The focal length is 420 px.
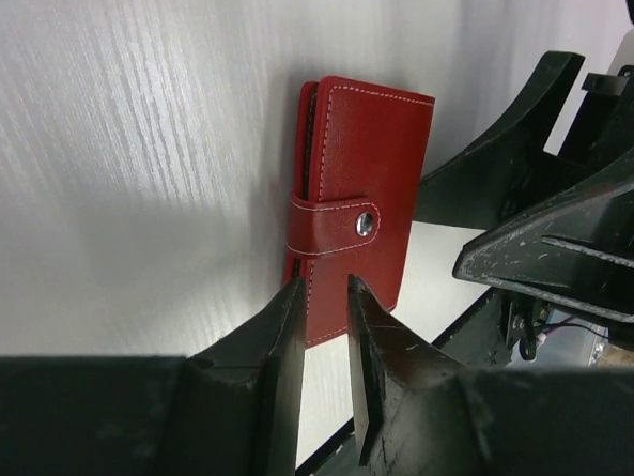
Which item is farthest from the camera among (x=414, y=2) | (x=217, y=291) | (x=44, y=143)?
(x=414, y=2)

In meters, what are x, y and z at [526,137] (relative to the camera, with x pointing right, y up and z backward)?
(0.110, 0.053, -0.215)

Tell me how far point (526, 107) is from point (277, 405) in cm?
20.9

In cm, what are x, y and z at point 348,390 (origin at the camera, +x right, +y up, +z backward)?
(1.8, -8.9, -24.3)

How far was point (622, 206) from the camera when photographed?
163mm

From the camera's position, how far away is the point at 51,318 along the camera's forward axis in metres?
0.120

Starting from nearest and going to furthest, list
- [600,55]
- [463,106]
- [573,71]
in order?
[573,71], [463,106], [600,55]

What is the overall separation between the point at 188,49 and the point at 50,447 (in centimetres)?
11.9

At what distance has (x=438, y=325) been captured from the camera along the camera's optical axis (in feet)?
0.994

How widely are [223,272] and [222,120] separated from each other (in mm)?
55

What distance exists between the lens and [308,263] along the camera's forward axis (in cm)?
15.9

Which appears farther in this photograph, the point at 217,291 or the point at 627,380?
the point at 217,291

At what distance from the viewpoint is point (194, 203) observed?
0.140 meters

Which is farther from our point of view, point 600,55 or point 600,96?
point 600,55

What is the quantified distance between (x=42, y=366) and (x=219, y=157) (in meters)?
0.113

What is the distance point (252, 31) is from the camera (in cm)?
13.5

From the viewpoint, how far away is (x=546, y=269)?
17.0 cm

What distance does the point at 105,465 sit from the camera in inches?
1.17

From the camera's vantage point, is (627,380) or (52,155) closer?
(627,380)

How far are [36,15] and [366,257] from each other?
0.445 feet

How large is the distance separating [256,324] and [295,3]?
0.111 m

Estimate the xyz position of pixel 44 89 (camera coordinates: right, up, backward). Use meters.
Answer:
(-0.067, 0.037, -0.103)

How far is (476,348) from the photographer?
35.9 centimetres
